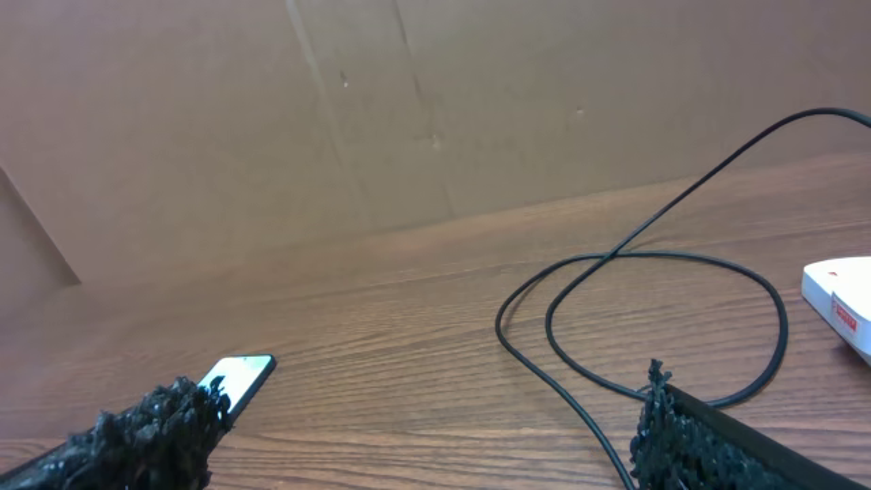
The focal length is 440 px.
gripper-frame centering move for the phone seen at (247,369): left 18.9 cm, then down 23.1 cm
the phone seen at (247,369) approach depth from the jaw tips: 27.9 cm
